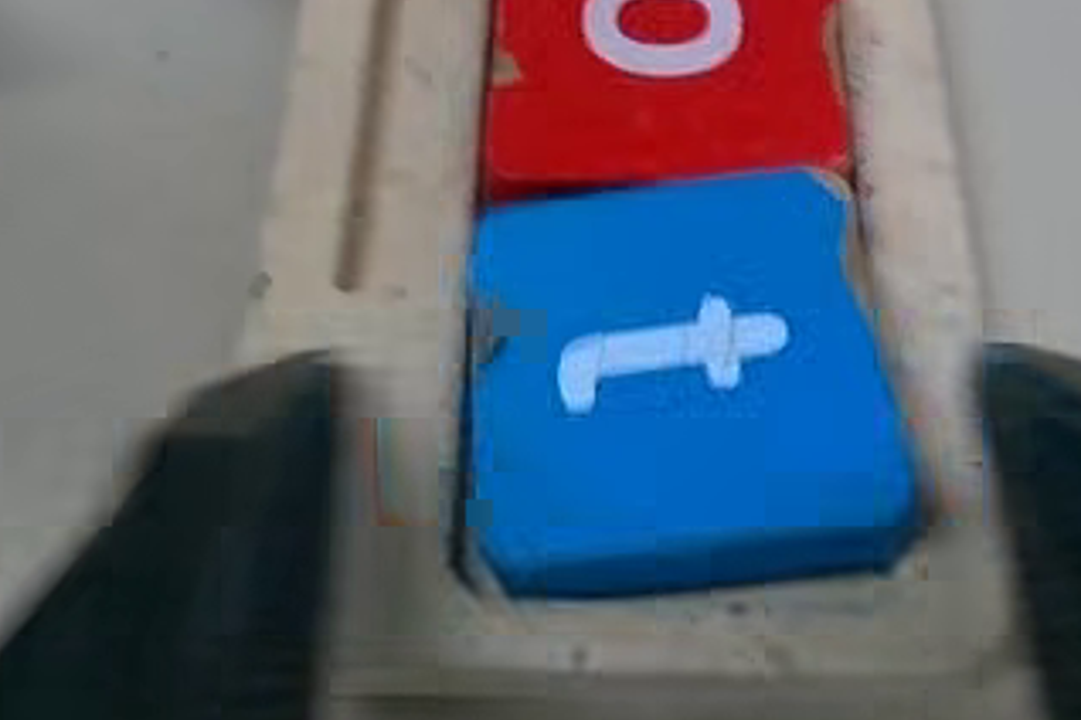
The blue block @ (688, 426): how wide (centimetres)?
3.0 cm
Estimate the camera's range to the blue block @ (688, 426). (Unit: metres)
0.095 m
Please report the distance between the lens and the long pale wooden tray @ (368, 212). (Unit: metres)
0.114 m
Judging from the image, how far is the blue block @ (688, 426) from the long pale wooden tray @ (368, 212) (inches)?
1.4 in
